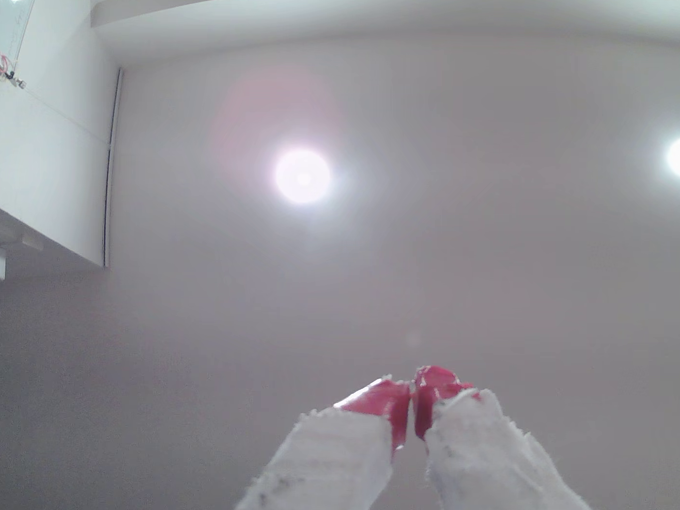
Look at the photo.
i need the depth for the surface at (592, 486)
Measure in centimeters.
That's 73.0 centimeters.
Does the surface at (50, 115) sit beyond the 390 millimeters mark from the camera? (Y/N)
Y
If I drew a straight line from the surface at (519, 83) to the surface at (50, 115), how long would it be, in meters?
They're about 0.688 meters apart.
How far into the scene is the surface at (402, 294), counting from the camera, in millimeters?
Maybe 822 millimeters.
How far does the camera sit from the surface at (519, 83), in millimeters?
Roughly 852 millimeters from the viewpoint.
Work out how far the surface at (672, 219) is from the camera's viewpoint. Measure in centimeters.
Approximately 77.9 centimeters.
